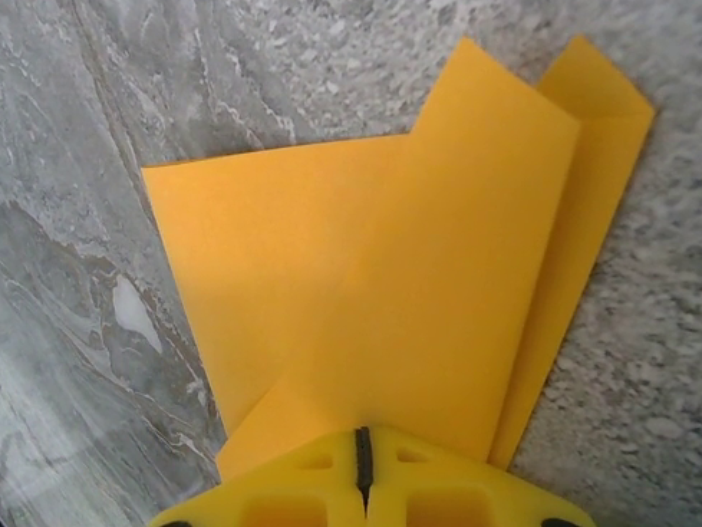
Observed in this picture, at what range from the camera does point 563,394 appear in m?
0.07

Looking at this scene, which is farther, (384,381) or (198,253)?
(198,253)

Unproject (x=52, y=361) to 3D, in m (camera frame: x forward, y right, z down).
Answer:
(0.204, -0.108, 0.035)

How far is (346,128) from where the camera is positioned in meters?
0.07

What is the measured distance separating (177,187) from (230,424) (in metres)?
0.05

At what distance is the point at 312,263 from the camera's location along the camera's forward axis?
0.09 metres

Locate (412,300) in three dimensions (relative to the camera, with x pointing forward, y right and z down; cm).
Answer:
(7.7, 0.8, 0.5)

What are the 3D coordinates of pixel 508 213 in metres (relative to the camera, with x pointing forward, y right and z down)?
(0.063, 0.018, -0.006)

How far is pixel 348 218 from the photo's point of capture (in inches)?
3.17

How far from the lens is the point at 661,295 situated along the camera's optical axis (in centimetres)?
5.6

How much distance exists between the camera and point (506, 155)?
61 mm

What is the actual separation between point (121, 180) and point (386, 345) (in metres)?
0.07

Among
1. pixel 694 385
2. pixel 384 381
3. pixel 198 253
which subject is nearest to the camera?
pixel 694 385

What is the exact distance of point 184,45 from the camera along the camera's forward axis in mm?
92

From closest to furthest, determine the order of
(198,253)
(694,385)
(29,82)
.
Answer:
(694,385) → (198,253) → (29,82)

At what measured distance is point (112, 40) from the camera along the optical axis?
106 millimetres

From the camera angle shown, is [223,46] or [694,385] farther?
[223,46]

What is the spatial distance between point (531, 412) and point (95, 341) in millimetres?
138

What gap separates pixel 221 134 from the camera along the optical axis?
94 millimetres

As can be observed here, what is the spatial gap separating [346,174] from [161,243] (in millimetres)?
59

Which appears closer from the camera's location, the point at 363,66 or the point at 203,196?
the point at 363,66

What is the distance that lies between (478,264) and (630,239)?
0.059ft

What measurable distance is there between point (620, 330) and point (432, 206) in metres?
0.03
